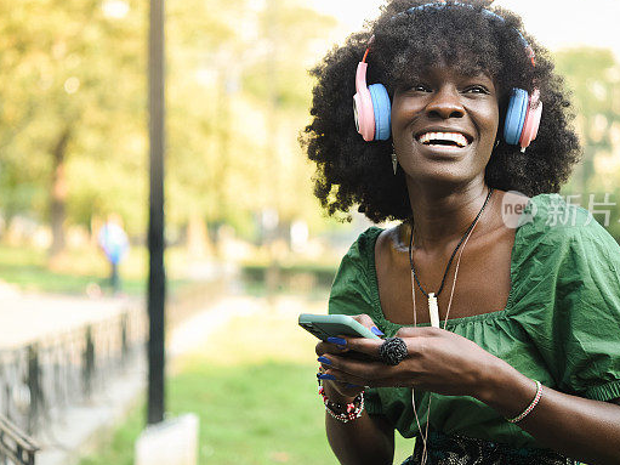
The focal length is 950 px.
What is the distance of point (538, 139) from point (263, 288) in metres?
32.9

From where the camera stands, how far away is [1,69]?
94.0 ft

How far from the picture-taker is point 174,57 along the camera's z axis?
3141 centimetres

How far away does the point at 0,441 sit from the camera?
15.2ft

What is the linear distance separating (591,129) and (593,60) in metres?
3.53

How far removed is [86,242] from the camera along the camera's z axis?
6988 cm

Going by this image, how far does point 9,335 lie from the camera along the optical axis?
1651cm

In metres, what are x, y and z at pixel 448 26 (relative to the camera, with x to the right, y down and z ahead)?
(0.30, -0.45, 2.08)

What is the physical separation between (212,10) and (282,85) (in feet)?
65.3

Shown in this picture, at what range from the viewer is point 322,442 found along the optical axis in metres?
8.94

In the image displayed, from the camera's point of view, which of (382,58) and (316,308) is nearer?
(382,58)

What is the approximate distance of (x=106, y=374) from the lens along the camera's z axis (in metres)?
10.9

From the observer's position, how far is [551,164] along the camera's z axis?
2.29 m

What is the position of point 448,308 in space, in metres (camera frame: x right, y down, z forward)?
(0.30, 0.16, 2.05)

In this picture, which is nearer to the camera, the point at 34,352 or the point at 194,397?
the point at 34,352

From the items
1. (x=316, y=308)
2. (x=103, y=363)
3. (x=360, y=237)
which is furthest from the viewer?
(x=316, y=308)

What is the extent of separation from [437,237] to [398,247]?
14 centimetres

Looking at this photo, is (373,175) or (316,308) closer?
(373,175)

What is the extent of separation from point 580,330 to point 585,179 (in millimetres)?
21132

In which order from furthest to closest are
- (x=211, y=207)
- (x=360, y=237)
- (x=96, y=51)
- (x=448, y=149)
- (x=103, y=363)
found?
(x=211, y=207)
(x=96, y=51)
(x=103, y=363)
(x=360, y=237)
(x=448, y=149)

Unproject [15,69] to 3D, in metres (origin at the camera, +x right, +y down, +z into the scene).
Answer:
(-9.11, -5.02, 29.01)

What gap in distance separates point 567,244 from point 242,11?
1513 inches

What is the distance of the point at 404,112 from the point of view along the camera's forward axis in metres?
2.09
